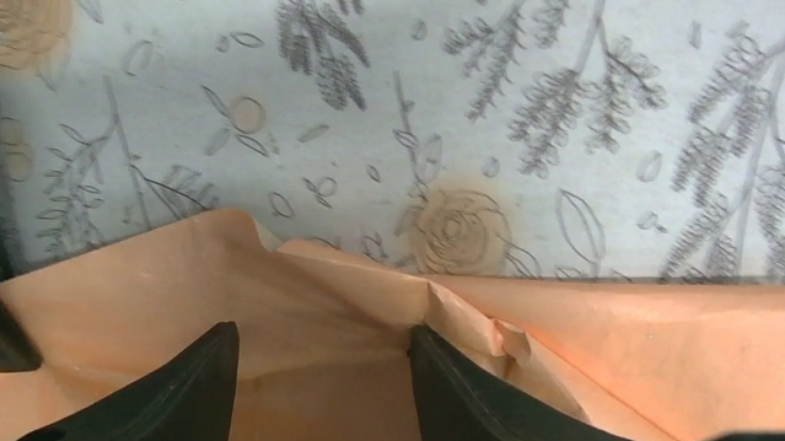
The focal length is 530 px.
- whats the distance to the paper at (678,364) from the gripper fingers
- 9.2 cm
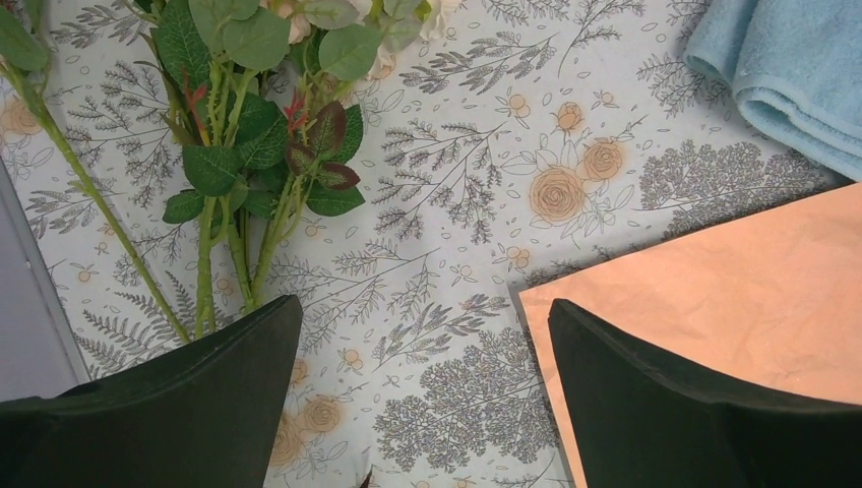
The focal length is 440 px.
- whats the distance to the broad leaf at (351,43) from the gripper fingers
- 18.4 cm
